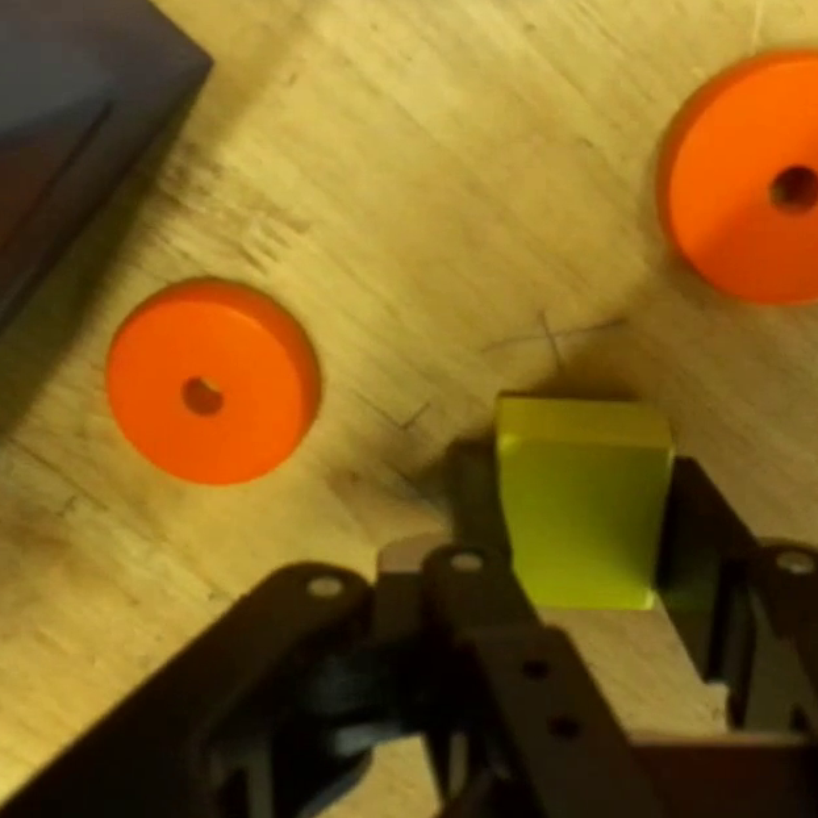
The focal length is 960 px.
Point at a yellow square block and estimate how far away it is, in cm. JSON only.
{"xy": [585, 508], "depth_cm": 15.7}
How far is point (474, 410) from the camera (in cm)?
17.2
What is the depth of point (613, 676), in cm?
19.4
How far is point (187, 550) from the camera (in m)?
0.194
